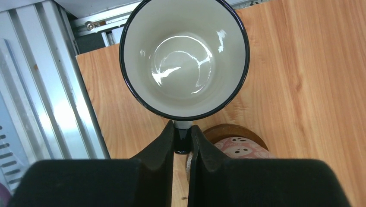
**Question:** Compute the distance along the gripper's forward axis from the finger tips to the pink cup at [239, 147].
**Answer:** 0.2 inches.

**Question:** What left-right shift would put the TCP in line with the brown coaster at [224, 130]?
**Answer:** Right 1.8 inches.

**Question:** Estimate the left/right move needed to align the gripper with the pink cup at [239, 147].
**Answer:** Right 2.1 inches.

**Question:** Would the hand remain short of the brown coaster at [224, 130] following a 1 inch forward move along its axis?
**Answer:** Yes.

